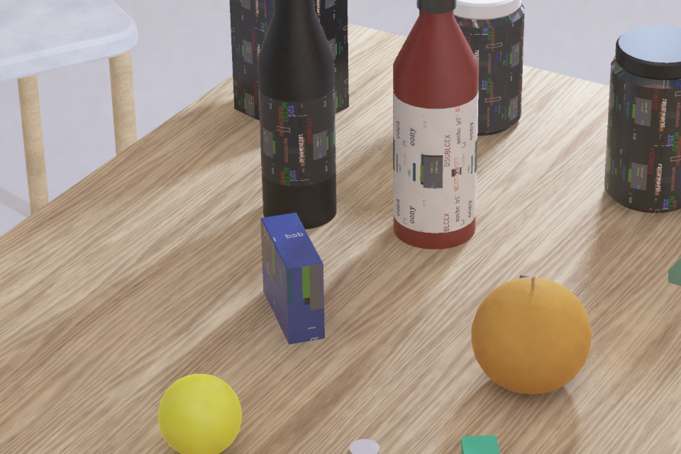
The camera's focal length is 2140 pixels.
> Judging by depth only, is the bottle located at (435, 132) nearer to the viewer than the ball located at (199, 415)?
nope
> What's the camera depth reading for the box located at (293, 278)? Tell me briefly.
Looks like 1.54 m.
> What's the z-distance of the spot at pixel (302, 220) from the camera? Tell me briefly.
That's 1.71 m.
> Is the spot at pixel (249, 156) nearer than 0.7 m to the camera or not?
nope
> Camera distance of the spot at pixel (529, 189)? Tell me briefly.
It's about 1.76 m away.
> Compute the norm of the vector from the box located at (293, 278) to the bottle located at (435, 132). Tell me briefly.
roughly 0.18 m
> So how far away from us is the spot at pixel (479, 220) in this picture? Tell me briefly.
I'd say 1.72 m.
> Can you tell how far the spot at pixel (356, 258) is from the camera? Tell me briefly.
Looks like 1.67 m.
